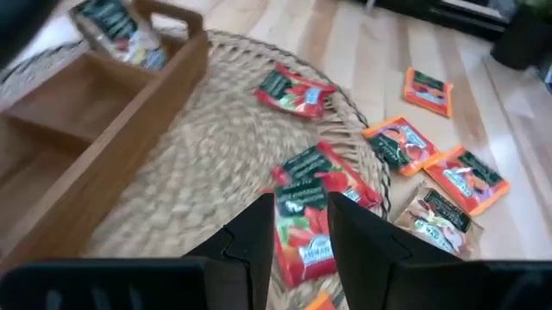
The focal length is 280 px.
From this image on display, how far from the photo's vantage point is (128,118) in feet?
0.619

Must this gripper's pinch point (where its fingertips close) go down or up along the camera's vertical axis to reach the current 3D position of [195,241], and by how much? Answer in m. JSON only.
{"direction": "down", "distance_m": 0.040}

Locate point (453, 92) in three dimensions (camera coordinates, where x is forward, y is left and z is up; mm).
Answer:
(393, -249, 93)

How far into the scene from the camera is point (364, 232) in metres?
0.071

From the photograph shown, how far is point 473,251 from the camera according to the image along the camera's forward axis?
0.767ft

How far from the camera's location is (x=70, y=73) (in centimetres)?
21.6

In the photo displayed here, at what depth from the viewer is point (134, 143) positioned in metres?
0.204

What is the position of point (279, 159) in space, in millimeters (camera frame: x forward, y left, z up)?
(256, -1, -2)

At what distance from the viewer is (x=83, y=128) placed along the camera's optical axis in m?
0.218

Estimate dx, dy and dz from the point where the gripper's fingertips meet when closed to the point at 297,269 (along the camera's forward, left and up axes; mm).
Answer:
(83, -4, -59)

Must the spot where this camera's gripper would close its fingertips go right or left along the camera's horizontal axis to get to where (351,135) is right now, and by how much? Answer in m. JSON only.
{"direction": "right", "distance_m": 0.067}

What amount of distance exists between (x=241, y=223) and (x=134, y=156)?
165mm

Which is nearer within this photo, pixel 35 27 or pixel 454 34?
pixel 35 27

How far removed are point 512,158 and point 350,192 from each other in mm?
234

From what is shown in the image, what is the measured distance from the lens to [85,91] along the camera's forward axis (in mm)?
230

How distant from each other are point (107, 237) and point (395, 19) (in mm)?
565

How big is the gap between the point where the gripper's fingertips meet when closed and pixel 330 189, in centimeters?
13.0

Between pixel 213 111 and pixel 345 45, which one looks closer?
pixel 213 111

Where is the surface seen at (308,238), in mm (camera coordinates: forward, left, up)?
(207, -23, -60)

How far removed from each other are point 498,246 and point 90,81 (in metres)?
0.381

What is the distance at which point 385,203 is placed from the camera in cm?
24.4

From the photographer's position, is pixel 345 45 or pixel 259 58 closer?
pixel 259 58

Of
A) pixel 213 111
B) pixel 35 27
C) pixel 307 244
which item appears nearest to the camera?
pixel 307 244

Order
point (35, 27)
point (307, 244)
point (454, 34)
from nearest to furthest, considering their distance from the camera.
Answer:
point (307, 244) < point (35, 27) < point (454, 34)

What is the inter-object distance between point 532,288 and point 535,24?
56.1cm

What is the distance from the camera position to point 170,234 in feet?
0.643

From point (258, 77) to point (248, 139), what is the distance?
97 millimetres
